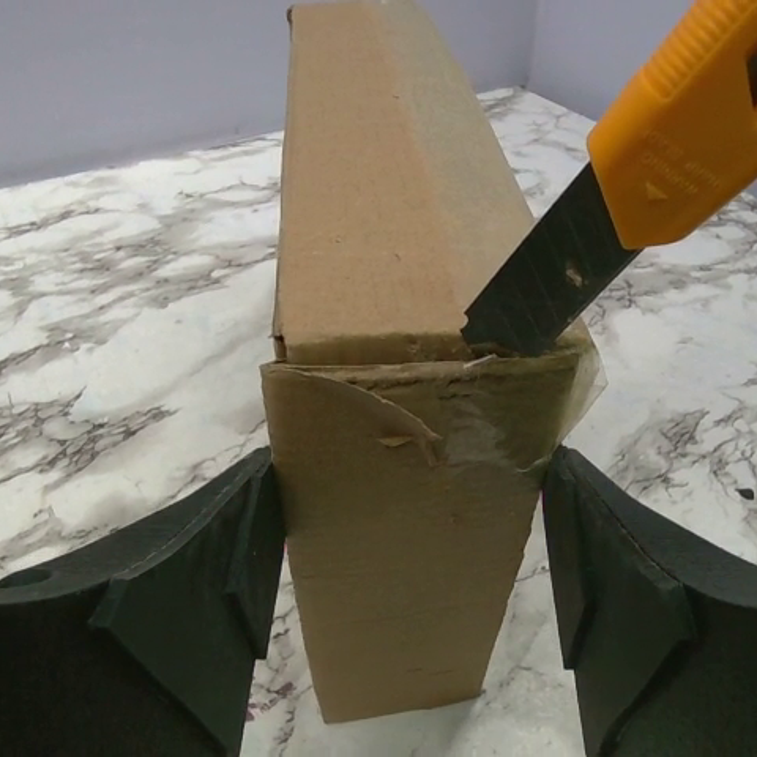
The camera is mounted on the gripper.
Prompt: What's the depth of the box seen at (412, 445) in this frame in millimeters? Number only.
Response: 129

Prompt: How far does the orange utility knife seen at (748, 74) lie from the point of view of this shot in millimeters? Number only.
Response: 74

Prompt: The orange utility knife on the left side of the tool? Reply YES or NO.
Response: NO

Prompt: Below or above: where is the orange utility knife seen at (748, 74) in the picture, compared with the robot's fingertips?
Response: above

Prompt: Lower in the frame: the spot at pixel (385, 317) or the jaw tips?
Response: the jaw tips

